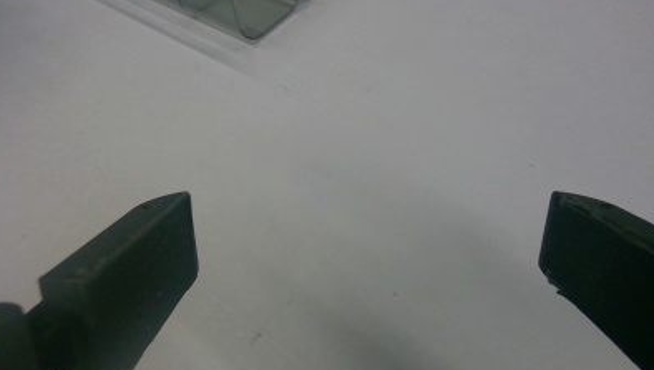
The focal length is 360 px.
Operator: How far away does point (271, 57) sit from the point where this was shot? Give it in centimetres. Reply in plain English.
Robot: The distance from the camera to point (271, 57) is 23.9 centimetres.
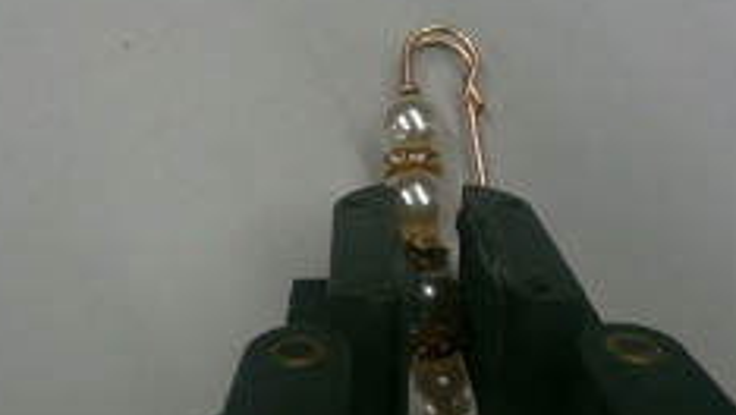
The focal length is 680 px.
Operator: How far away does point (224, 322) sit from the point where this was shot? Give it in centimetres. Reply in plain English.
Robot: The distance from the camera to point (224, 322) is 11.5 centimetres.
